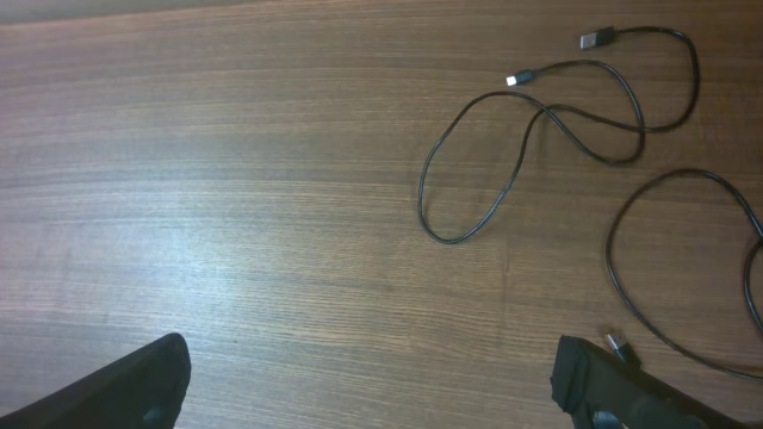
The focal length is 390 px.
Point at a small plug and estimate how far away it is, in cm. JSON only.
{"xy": [602, 36], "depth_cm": 37.7}
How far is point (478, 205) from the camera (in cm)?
35.4
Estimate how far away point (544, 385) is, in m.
0.303
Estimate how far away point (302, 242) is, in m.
0.370
